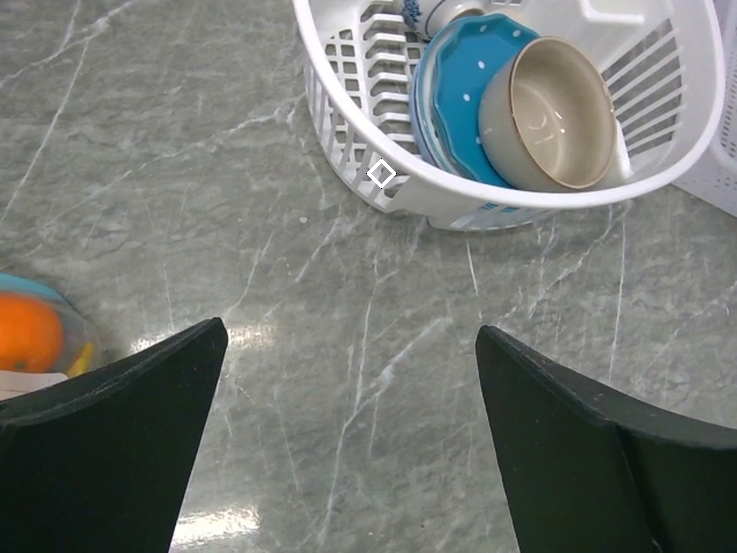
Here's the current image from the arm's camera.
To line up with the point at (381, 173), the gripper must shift right.
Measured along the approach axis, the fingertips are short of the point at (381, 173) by 246 millimeters.
